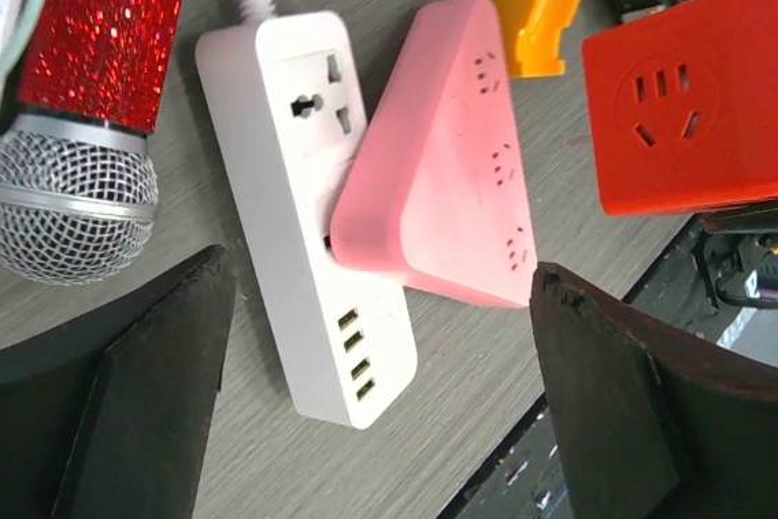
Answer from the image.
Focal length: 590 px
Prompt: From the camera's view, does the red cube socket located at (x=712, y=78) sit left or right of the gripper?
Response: right

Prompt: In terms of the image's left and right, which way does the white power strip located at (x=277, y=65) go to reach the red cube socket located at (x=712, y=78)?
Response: right

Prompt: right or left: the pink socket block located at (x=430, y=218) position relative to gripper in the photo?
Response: right

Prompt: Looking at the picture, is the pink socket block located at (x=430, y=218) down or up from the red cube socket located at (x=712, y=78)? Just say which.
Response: down

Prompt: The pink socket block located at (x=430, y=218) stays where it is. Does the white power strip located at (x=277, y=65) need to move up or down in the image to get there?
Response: down

